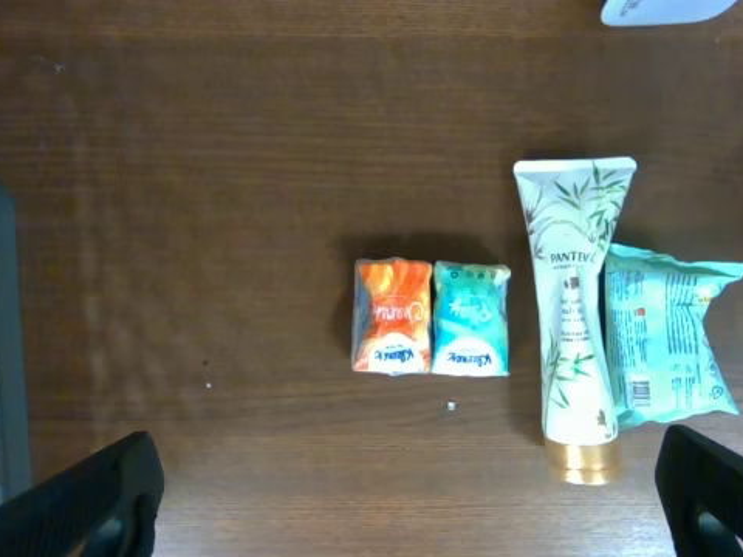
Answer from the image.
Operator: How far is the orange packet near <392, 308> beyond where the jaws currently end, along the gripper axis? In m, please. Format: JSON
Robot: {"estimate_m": 0.215}
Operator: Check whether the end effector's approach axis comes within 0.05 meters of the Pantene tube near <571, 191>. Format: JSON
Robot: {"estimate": false}
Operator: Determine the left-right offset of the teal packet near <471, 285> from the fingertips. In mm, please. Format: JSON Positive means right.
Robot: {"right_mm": 37}
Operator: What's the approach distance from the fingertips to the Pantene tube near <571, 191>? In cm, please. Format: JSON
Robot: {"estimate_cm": 24.3}
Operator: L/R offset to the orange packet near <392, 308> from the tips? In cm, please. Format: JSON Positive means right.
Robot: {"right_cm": -1.4}
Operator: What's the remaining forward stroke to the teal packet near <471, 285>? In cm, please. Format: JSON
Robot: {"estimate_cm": 21.9}
